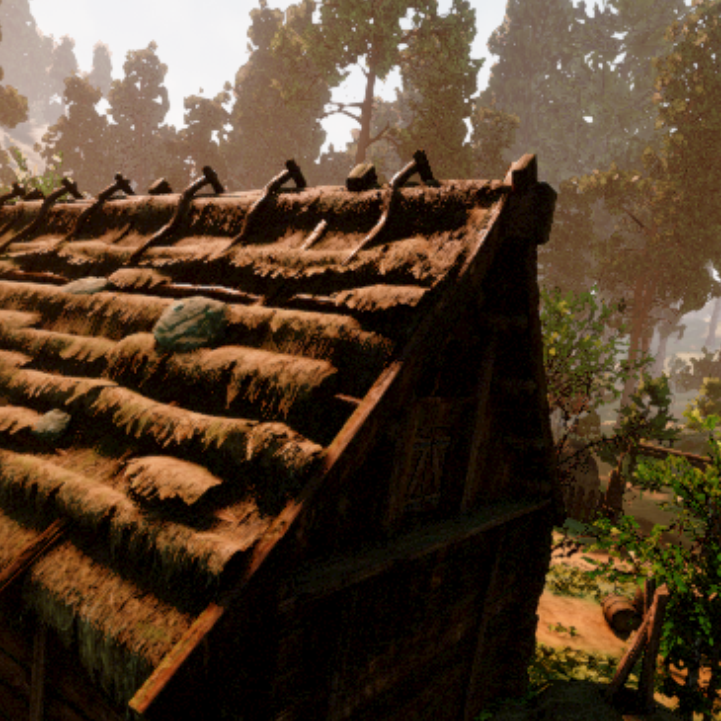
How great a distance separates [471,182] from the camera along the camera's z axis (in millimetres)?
7730

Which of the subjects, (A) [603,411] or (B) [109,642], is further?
(A) [603,411]

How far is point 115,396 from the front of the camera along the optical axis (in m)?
6.61

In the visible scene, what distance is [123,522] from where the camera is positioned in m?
5.12

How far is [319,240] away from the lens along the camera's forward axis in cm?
808

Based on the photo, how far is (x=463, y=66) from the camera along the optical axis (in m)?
61.0

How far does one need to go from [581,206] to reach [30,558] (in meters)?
69.1

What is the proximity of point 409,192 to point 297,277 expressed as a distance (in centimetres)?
170

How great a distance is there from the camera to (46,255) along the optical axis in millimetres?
10579

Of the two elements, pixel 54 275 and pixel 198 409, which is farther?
pixel 54 275

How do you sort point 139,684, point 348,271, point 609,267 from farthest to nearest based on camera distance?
point 609,267 → point 348,271 → point 139,684

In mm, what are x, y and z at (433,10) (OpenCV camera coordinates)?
(5459, -27911, 56938)

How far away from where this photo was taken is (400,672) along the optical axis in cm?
737

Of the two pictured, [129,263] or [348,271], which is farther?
[129,263]

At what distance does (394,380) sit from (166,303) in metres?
3.49

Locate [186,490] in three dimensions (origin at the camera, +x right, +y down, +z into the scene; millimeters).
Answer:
(-1479, 1107, 5105)

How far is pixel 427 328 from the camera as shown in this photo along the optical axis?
6243mm

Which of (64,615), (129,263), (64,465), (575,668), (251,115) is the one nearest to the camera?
(64,615)

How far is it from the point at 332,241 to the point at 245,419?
2.91 metres

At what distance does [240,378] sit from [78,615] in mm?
2633

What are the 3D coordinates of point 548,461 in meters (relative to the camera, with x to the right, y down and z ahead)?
(2.89, 1.64, 10.11)

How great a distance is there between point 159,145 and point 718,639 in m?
72.9

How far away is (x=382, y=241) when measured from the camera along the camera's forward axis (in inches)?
300
